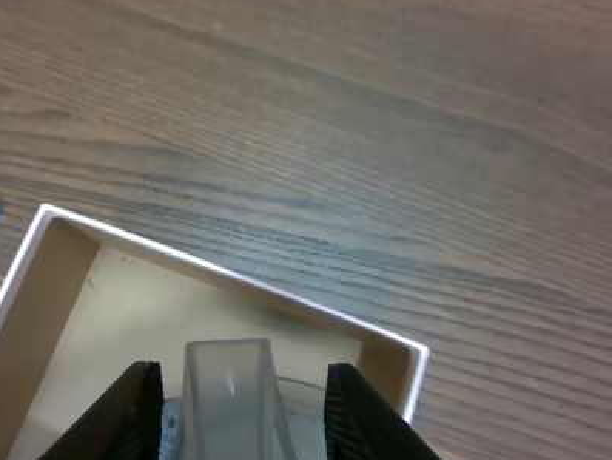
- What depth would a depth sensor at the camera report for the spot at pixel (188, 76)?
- Around 34.4 cm.
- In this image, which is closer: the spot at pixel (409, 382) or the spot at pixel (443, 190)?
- The spot at pixel (409, 382) is closest.
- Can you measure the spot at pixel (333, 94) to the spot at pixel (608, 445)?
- ~28.0 cm
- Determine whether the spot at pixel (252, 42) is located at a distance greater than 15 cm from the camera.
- yes
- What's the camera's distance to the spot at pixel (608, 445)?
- It's about 33.7 cm away.
